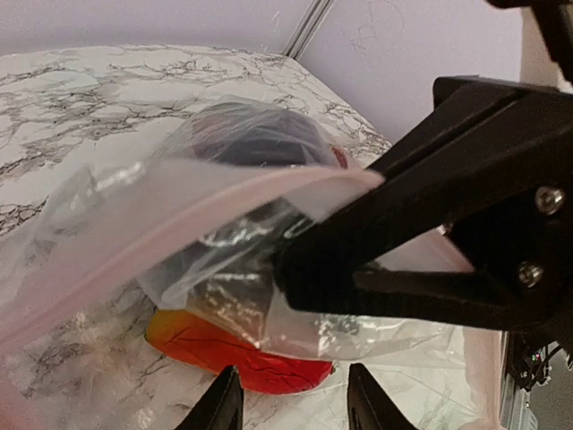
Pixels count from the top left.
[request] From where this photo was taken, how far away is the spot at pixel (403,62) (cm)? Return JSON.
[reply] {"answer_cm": 55.6}
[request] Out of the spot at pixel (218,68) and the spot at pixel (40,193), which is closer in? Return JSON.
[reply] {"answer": "spot at pixel (40,193)"}
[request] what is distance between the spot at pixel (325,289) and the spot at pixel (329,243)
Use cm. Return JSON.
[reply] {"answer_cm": 1.2}
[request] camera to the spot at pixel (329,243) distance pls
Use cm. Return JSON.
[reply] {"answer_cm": 5.9}
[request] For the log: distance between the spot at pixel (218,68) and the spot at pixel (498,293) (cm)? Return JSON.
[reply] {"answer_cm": 49.3}
